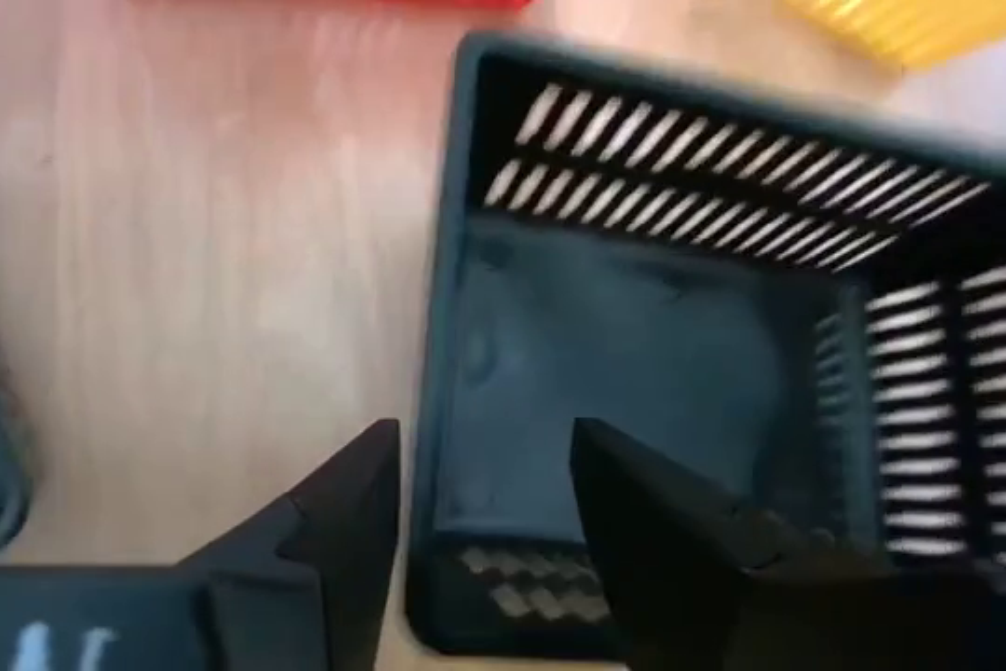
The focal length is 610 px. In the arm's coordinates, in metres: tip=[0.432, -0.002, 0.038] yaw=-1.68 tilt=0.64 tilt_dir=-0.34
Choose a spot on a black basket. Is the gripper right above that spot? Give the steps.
Black basket: at (729, 261)
Going straight down, the gripper lands at: (443, 458)
Offset right in the picture ≈ 0.084 m
Offset up in the picture ≈ 0.057 m
Picture right, in the arm's axes = (cos(yaw), sin(yaw)) = (cos(-1.68), sin(-1.68)) = (-0.109, -0.994)
Picture up, in the arm's axes = (-sin(yaw), cos(yaw)) = (0.994, -0.109)
Move = offset right × picture right + offset up × picture up = 0.084 × (-0.109, -0.994) + 0.057 × (0.994, -0.109) = (0.048, -0.090) m
Goal = tip + move = (0.432, -0.002) + (0.048, -0.090) = (0.480, -0.092) m
Length of the move = √(0.048² + (-0.090)²) = 0.102 m
Lined up (within 0.02 m)? 0.102 ≥ 0.02, so no
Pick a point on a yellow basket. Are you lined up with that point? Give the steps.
Yellow basket: at (915, 30)
Going straight down, the gripper lands at: (443, 458)
Offset right in the picture ≈ 0.153 m
Offset up in the picture ≈ 0.136 m
Picture right, in the arm's axes = (cos(yaw), sin(yaw)) = (cos(-1.68), sin(-1.68)) = (-0.109, -0.994)
Picture up, in the arm's axes = (-sin(yaw), cos(yaw)) = (0.994, -0.109)
Move = offset right × picture right + offset up × picture up = 0.153 × (-0.109, -0.994) + 0.136 × (0.994, -0.109) = (0.119, -0.167) m
Goal = tip + move = (0.432, -0.002) + (0.119, -0.167) = (0.551, -0.169) m
Length of the move = √(0.119² + (-0.167)²) = 0.205 m
Lined up (within 0.02 m)? 0.205 ≥ 0.02, so no
